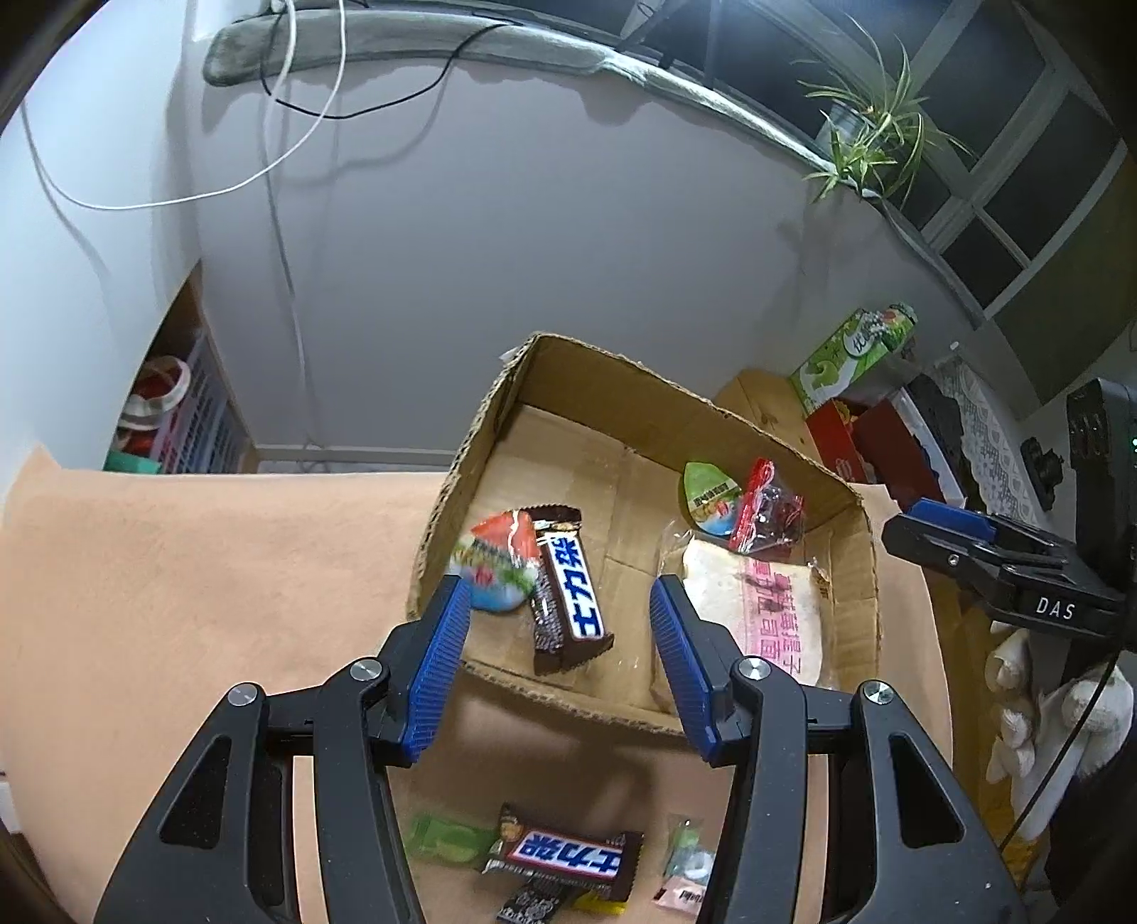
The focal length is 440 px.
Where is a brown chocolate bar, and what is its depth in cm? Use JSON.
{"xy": [570, 637], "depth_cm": 18.5}
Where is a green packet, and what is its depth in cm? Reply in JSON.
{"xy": [452, 839], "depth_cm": 14.4}
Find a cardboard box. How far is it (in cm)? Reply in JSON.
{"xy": [574, 425], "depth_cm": 26.9}
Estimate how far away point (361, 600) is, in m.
0.19
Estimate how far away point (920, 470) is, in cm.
60.6
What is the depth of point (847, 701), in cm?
6.3
